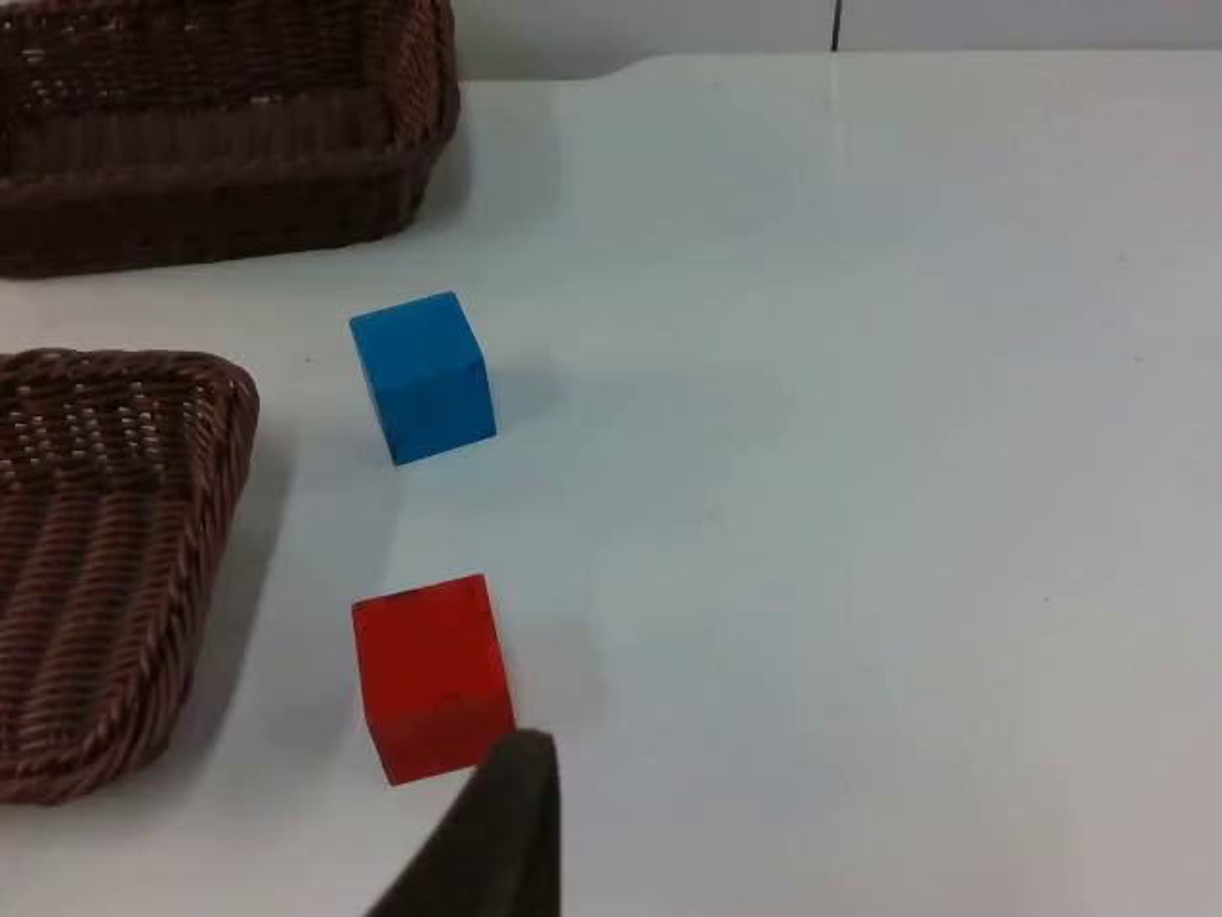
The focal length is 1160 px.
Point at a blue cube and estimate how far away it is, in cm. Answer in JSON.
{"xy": [426, 377], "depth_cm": 48.2}
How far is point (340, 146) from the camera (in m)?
0.658
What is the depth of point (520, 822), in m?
0.093
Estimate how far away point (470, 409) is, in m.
0.506
